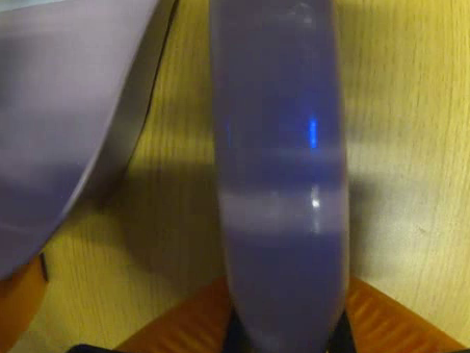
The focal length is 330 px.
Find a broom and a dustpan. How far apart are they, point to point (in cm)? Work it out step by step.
Broom: at (279, 140), depth ~ 8.4 cm
Dustpan: at (14, 118), depth ~ 14.2 cm
Difference in the image plane ~ 15.1 cm
Depth difference = 14.2 - 8.4 = 5.8 cm
Distance = sqrt(difference in the image plane**2 + depth difference**2) = sqrt(15.1**2 + 5.8**2) = 16.2 cm
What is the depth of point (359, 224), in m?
0.133
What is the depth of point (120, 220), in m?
0.141
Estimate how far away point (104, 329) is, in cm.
14.7
